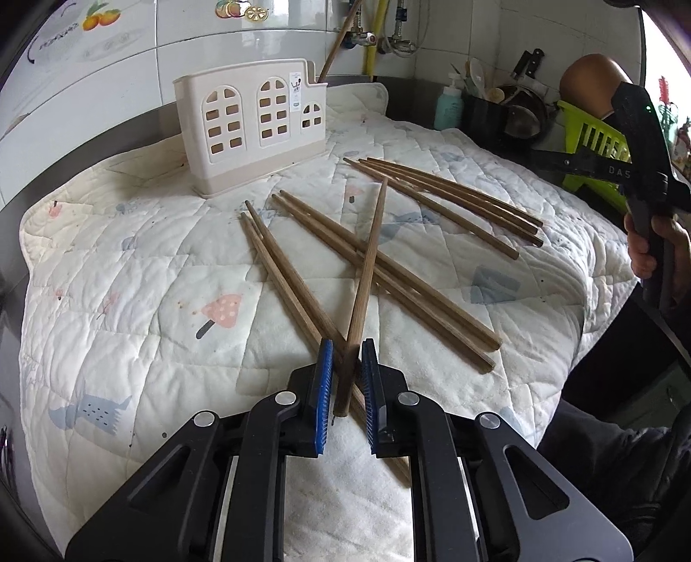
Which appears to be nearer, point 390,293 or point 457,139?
point 390,293

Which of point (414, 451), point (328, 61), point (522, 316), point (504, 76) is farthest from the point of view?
point (504, 76)

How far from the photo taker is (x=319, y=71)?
0.42 meters

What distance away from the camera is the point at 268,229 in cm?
21.6

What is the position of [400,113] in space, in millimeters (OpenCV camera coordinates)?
(142, -454, 620)

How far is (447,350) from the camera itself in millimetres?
141

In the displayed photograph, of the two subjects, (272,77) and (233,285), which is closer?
(233,285)

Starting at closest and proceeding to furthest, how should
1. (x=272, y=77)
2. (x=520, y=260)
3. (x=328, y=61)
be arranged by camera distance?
(x=520, y=260) < (x=272, y=77) < (x=328, y=61)

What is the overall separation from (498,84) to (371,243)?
0.87 m

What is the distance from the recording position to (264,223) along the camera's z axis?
0.22m

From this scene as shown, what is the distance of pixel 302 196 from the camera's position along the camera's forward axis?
0.848 ft

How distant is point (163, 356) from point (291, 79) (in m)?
0.30

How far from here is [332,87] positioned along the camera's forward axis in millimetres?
435

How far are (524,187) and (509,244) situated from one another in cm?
18.7

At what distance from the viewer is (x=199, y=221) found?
225 millimetres

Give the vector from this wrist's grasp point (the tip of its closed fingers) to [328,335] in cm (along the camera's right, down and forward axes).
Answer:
(-1.1, -0.4, 1.4)

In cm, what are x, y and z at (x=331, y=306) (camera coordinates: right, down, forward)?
(-1.0, 1.6, 16.2)

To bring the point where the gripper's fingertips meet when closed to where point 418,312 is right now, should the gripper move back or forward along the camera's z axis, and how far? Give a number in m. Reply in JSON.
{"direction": "forward", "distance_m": 0.027}

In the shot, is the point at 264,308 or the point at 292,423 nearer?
the point at 292,423

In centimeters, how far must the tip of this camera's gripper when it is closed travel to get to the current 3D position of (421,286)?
6.8

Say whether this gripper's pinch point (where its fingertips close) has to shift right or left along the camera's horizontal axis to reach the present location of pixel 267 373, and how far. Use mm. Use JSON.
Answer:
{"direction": "left", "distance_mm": 42}

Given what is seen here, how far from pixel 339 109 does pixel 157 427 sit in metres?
0.58

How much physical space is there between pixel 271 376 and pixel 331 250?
0.341 ft

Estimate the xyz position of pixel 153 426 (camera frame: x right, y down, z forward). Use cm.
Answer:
(-10.2, 7.7, 9.5)

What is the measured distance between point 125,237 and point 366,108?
55.0cm

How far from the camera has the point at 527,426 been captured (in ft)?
0.34

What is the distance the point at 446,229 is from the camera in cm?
22.7
